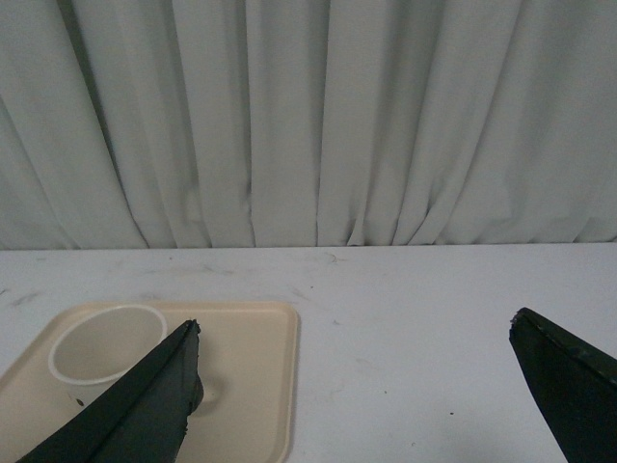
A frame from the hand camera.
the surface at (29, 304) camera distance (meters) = 0.531
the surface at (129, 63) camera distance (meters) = 0.447
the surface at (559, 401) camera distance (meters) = 0.083
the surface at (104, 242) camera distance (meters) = 0.639
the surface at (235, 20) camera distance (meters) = 0.433
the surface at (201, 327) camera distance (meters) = 0.477
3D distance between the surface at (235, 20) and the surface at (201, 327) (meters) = 0.365
